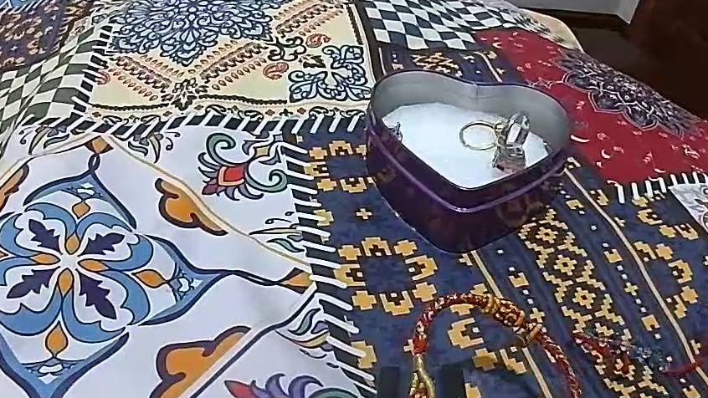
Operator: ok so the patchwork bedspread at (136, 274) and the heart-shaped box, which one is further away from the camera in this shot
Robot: The heart-shaped box
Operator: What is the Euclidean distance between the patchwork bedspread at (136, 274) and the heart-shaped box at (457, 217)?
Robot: 0.125 metres
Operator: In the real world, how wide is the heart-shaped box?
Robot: 0.086 metres
